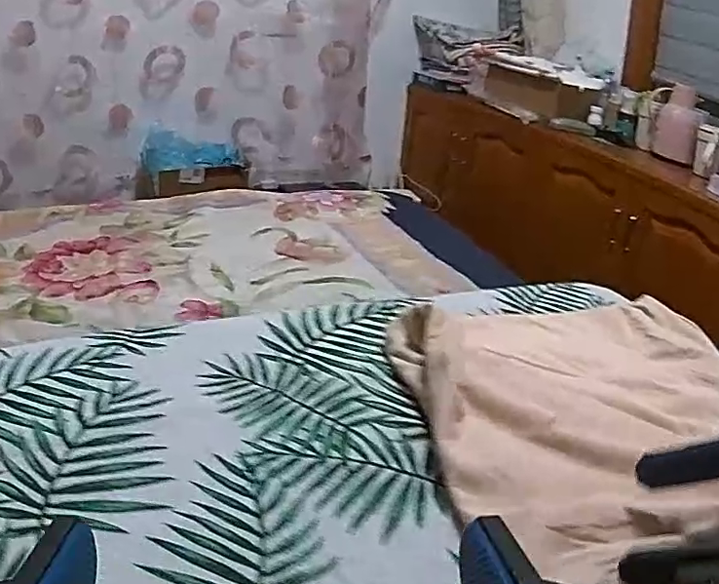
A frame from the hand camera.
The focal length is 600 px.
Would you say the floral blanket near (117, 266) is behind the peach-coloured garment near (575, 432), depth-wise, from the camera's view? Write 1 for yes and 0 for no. 1
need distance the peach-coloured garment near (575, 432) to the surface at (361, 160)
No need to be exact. 2.1 m
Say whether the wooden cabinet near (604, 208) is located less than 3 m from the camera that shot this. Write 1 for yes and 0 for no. 1
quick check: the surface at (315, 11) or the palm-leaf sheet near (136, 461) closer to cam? the palm-leaf sheet near (136, 461)
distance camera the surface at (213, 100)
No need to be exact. 2.0 m
